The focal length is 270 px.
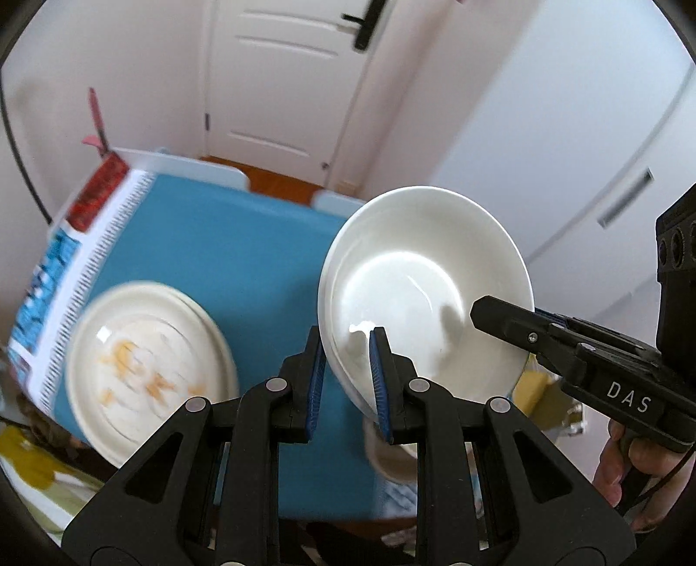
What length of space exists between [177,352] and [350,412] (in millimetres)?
180

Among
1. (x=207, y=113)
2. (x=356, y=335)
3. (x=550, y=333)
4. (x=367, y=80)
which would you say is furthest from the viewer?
(x=207, y=113)

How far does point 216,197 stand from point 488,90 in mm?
415

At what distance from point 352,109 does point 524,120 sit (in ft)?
2.866

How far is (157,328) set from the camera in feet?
0.692

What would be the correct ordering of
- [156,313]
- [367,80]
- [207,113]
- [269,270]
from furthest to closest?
[207,113], [367,80], [269,270], [156,313]

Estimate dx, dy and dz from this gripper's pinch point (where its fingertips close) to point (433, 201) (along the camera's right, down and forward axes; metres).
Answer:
(0.048, -0.074, 0.007)

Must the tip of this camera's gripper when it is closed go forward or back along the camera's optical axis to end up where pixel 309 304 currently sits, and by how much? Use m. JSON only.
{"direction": "forward", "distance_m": 0.157}

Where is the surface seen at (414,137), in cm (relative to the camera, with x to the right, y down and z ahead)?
(16.2, -31.6, 55.2)

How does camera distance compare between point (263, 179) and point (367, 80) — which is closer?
point (367, 80)

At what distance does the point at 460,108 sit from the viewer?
342 millimetres

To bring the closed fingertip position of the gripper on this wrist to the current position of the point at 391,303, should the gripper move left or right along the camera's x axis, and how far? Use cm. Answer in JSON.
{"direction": "right", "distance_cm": 2.7}

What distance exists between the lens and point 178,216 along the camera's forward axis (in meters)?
0.280

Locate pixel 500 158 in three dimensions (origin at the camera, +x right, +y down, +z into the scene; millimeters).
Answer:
(263, -193, 365)

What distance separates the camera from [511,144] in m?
0.338

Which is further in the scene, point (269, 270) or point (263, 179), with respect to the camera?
point (263, 179)

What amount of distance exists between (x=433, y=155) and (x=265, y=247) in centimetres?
33.0

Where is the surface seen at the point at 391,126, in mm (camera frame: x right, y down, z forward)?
(169, -535, 857)

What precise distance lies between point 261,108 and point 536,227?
1178 mm

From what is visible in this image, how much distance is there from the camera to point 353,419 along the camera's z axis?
239mm

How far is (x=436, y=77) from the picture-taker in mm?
496

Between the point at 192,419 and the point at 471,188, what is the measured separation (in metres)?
0.504

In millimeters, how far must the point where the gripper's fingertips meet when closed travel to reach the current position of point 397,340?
34

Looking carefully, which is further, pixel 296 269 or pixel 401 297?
pixel 296 269

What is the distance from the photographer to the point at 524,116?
0.953 feet

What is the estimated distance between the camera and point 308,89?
927 mm

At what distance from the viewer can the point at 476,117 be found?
1.058 feet
